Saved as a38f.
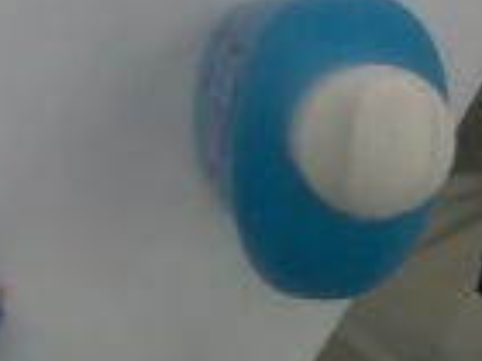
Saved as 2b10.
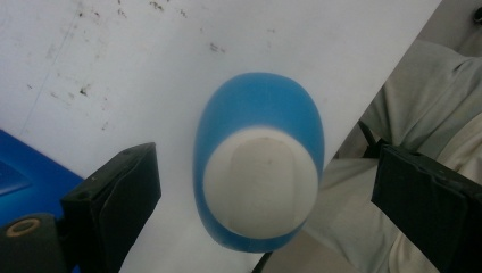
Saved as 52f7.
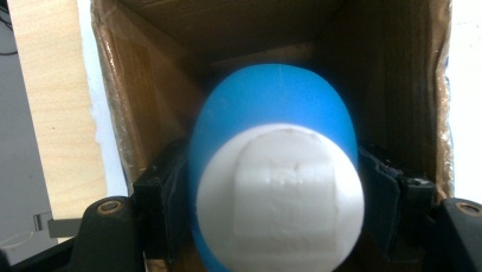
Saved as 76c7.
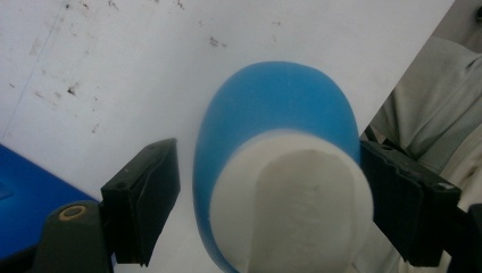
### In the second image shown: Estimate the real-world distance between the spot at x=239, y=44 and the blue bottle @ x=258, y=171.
20.4 cm

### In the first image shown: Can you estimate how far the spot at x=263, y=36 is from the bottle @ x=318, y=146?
4.2 cm

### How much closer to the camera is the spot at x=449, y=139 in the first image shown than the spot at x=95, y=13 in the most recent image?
5.5 cm

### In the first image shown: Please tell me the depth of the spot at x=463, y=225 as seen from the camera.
52.2 cm

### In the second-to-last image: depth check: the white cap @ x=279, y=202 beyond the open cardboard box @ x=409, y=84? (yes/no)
No

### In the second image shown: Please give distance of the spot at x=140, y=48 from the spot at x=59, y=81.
9.4 cm

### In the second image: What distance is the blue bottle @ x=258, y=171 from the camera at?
6.7 cm

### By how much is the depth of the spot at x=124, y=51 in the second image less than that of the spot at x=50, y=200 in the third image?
4.3 cm

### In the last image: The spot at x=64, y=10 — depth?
22.4 cm

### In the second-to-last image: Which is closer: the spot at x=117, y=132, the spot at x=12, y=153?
The spot at x=117, y=132

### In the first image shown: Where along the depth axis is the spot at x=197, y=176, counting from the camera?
35.4 cm

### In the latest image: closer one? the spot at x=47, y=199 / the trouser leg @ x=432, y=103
The spot at x=47, y=199

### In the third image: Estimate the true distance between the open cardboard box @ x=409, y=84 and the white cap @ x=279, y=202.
6.3 cm

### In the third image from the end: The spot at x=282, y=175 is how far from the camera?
6.6 cm

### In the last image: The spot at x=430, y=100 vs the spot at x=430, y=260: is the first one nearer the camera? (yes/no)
No

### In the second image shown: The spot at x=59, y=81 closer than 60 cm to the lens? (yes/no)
Yes

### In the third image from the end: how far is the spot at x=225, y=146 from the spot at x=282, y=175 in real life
1.8 cm

